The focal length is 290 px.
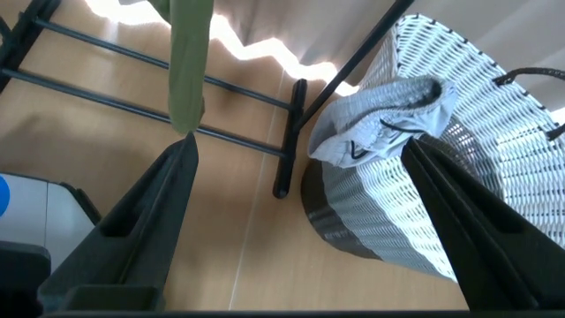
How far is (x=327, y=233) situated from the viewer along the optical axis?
0.774 m

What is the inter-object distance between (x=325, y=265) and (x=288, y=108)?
1.549 feet

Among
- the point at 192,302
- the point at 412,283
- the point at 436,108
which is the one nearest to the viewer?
the point at 436,108

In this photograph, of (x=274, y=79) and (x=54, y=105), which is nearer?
(x=54, y=105)

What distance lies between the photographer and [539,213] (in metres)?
0.567

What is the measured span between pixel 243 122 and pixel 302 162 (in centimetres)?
21.0

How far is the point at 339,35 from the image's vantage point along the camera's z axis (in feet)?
2.787

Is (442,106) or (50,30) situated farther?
(50,30)

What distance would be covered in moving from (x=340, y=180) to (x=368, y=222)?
0.337 feet

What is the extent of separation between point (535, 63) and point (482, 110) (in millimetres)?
350

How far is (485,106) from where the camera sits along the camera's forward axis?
0.640 metres

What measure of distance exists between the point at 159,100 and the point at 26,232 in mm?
445

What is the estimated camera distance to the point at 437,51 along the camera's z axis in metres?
0.595

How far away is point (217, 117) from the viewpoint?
0.813m

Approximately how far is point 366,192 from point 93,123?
0.663 metres

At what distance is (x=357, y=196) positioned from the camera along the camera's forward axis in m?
0.574

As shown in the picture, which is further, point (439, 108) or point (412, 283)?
point (412, 283)

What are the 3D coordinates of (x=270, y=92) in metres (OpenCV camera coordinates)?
(-0.035, -0.209, 0.887)

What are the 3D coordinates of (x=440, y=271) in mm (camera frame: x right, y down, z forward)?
(302, 213, 546)

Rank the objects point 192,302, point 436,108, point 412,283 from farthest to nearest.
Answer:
1. point 412,283
2. point 192,302
3. point 436,108

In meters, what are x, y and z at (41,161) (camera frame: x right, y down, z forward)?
(-0.545, 0.002, 0.644)

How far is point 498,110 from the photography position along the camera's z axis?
24.67 inches

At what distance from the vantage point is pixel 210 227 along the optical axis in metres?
0.728
